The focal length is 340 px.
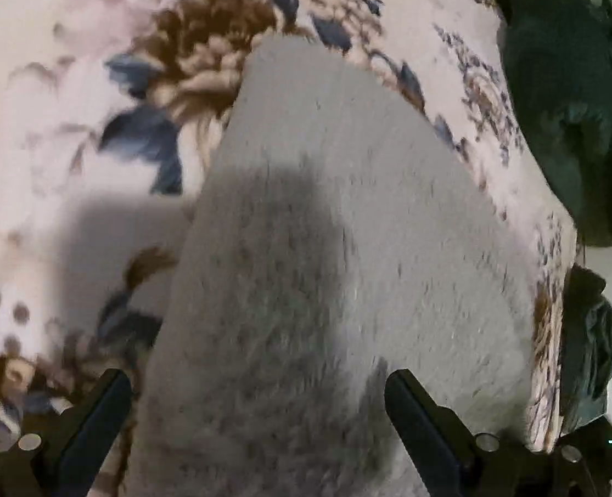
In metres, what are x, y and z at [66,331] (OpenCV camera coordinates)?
(-0.118, 0.040, 0.133)

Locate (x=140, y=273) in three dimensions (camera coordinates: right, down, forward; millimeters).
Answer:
(-86, 12, 160)

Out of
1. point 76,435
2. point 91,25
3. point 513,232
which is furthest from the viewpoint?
point 513,232

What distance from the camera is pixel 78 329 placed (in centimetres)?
13.7

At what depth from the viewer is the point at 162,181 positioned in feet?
0.564

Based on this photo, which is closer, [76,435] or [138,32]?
[76,435]

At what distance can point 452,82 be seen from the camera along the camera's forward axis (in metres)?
0.373

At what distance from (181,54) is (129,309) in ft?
0.548

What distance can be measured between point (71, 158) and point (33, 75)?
0.068 m

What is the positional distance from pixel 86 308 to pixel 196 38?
191 mm

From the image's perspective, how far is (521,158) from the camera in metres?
0.455

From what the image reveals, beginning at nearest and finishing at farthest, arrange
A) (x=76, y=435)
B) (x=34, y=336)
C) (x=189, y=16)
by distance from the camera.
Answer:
(x=76, y=435)
(x=34, y=336)
(x=189, y=16)

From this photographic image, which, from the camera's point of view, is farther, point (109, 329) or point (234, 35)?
point (234, 35)

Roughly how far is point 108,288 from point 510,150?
21.09 inches

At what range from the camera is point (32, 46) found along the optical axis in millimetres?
129

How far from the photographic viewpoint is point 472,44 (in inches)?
17.51

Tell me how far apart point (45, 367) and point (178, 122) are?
0.520 feet

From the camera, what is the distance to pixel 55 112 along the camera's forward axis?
0.139m

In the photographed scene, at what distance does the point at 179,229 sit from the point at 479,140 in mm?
384

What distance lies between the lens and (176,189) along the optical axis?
0.176 m

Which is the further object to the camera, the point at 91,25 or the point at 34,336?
the point at 91,25

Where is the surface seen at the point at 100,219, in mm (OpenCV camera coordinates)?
(-105, -17, 150)

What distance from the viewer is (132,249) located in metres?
0.159
